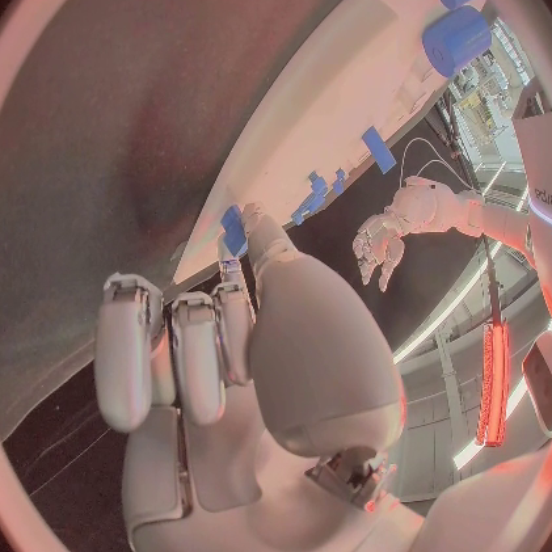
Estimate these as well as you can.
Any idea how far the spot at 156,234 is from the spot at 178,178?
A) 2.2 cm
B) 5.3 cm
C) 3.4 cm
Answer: C
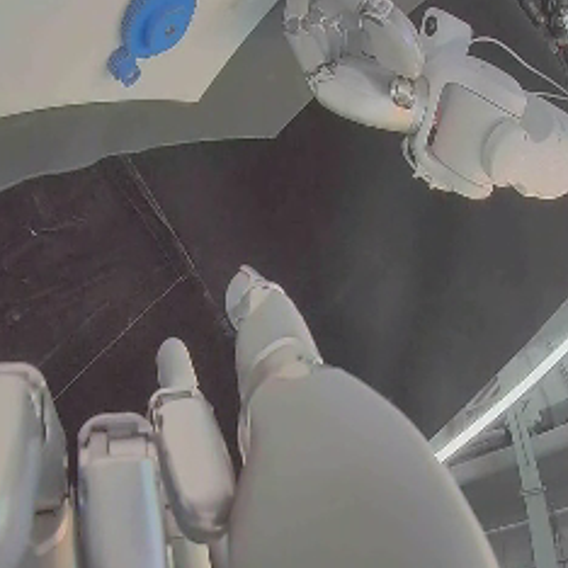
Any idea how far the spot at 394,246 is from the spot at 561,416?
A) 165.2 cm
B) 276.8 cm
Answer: B
